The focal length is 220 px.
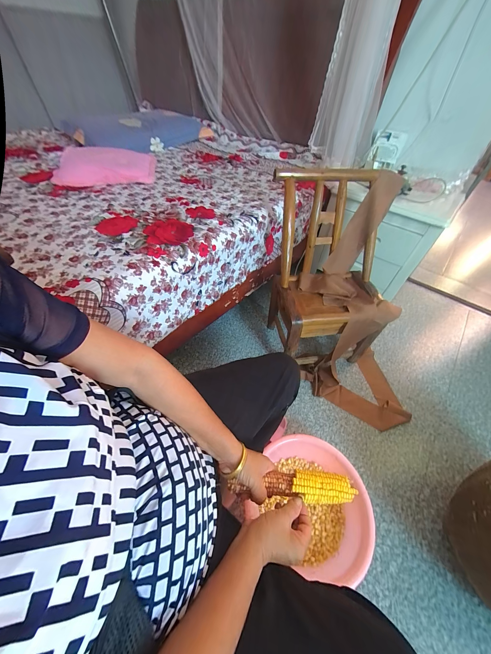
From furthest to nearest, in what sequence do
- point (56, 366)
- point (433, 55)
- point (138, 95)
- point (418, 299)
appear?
point (138, 95), point (418, 299), point (433, 55), point (56, 366)

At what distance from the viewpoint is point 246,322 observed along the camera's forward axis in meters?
1.076

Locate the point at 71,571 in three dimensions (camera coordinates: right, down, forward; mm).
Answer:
(-110, 155, 141)

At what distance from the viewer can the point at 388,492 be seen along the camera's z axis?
66.5 cm

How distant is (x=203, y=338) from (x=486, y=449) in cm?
109.1

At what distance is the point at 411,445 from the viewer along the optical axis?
2.451 ft

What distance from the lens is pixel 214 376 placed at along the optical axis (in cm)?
48.3

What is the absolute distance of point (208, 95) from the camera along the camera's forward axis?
49.29 inches

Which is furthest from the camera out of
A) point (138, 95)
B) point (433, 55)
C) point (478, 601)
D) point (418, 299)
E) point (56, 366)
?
point (138, 95)

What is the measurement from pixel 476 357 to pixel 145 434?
135.0cm

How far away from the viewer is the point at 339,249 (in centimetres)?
90.8

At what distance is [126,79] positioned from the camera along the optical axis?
1534mm

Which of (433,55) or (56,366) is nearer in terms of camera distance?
(56,366)

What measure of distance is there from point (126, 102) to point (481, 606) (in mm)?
2889

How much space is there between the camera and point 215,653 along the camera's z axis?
21.2 centimetres

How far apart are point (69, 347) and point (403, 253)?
115.3 centimetres

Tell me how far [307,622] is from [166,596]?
18.2 cm

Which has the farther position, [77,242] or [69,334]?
[77,242]

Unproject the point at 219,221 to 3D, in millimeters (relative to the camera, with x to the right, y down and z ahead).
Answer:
(-85, -342, 717)

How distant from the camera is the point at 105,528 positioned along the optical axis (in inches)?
6.76

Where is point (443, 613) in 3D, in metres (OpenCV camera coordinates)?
(0.456, 0.661, 0.511)

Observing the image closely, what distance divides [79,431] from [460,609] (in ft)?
3.030

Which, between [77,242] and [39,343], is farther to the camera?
[77,242]
